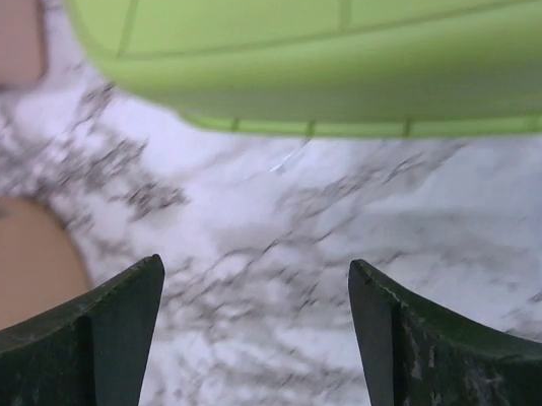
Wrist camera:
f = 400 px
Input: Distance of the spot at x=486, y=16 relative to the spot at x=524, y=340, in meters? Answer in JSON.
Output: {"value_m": 0.083}
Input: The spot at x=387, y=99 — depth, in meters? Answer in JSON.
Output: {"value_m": 0.156}
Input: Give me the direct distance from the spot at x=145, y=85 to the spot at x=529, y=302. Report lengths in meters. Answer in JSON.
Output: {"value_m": 0.202}
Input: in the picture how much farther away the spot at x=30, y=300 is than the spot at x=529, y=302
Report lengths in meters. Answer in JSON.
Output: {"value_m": 0.142}
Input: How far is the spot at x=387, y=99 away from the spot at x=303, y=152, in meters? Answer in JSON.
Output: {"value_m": 0.078}
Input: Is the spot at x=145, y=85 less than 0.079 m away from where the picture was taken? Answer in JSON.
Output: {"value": false}
